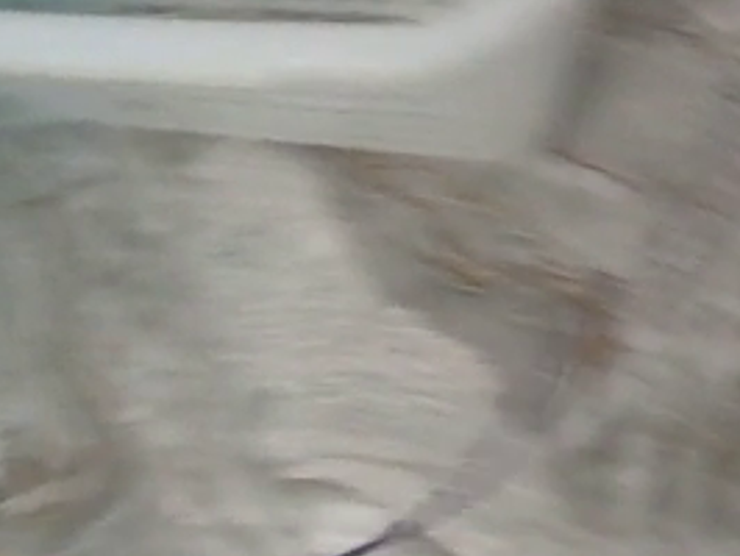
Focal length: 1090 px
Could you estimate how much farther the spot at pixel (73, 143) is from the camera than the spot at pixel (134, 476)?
about 7.6 cm
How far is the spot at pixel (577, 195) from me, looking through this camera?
about 32.1 cm
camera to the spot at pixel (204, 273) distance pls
about 36.2 cm
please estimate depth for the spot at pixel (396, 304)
about 32.9 cm
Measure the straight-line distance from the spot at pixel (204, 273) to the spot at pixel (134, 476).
about 6.6 cm
